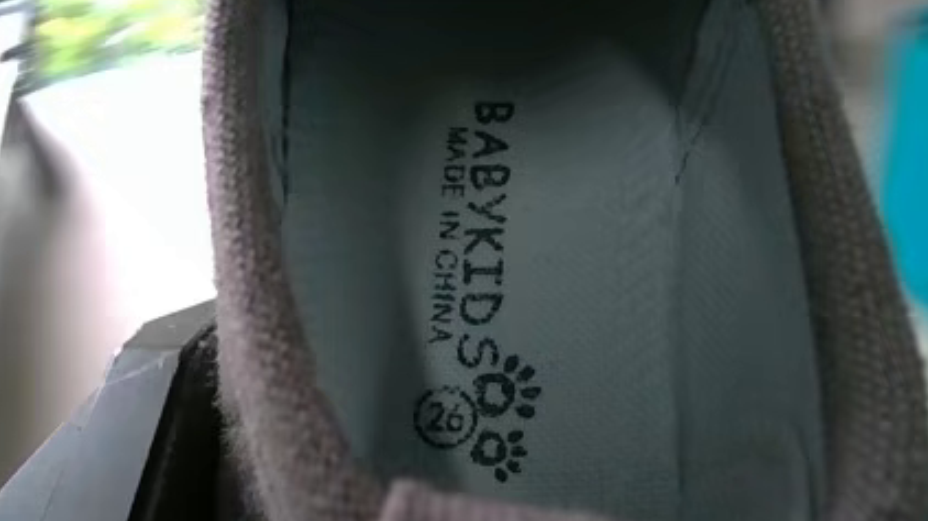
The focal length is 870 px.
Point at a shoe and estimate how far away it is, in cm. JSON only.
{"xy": [579, 478], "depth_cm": 10.2}
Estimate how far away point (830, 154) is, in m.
0.062
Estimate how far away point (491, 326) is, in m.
0.113
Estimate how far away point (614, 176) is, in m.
0.112
